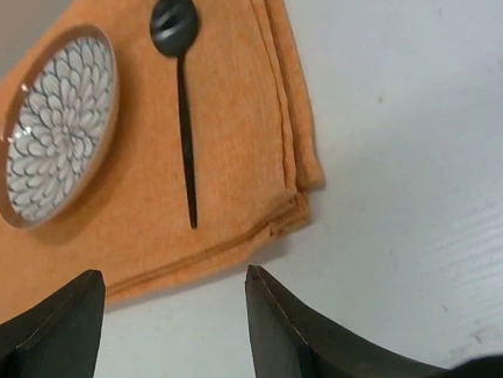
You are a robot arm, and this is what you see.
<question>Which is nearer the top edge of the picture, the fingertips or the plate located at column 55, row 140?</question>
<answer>The plate located at column 55, row 140</answer>
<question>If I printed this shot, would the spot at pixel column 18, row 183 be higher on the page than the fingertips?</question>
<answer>Yes</answer>
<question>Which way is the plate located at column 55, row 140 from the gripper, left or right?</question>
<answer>Left</answer>
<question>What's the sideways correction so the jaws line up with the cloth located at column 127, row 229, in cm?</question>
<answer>4.4 cm to the left</answer>
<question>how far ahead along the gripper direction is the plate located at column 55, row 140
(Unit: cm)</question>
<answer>Roughly 29.0 cm</answer>
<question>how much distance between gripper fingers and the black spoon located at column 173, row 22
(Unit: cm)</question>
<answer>Roughly 28.5 cm</answer>
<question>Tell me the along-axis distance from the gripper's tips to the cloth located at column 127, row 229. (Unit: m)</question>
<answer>Roughly 0.147 m</answer>
